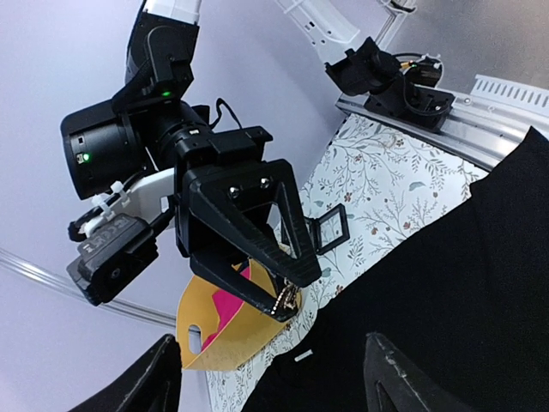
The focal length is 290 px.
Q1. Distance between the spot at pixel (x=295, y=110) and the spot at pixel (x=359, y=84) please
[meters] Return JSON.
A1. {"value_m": 0.237}

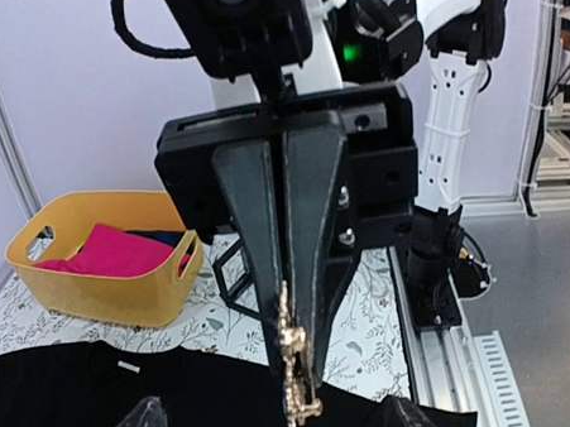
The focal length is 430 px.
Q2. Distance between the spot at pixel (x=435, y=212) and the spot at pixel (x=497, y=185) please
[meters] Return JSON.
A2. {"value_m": 0.336}

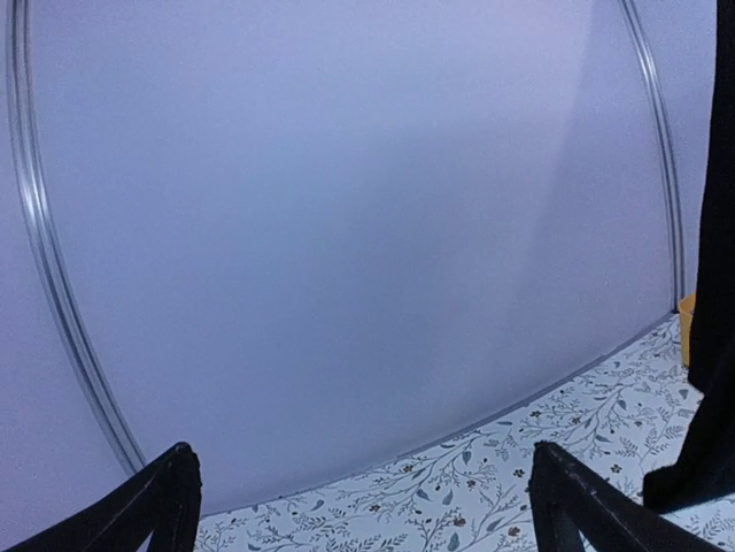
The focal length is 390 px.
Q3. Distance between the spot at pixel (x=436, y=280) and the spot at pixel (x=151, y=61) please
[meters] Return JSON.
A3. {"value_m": 0.533}

